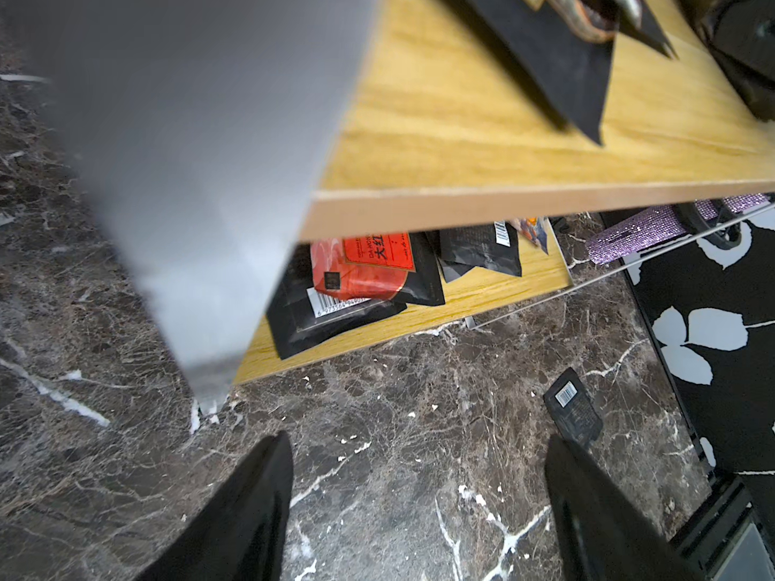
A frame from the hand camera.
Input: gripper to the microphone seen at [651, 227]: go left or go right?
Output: right
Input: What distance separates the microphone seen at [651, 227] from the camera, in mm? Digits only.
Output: 405
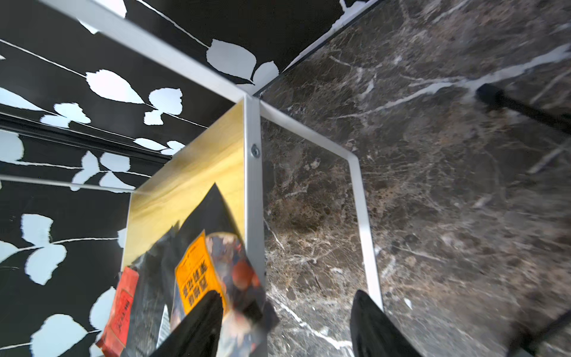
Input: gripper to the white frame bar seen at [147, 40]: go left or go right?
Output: left
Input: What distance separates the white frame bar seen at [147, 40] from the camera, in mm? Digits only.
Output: 93
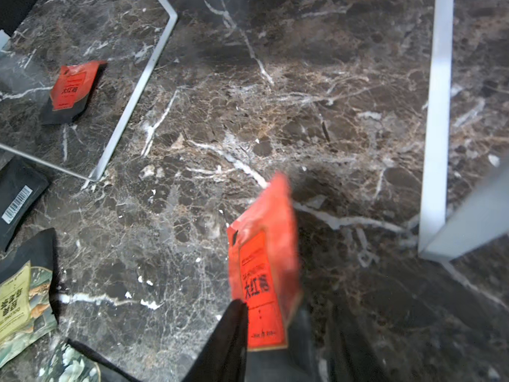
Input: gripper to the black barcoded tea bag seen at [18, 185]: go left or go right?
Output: left
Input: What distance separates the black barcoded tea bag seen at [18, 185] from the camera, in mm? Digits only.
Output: 270
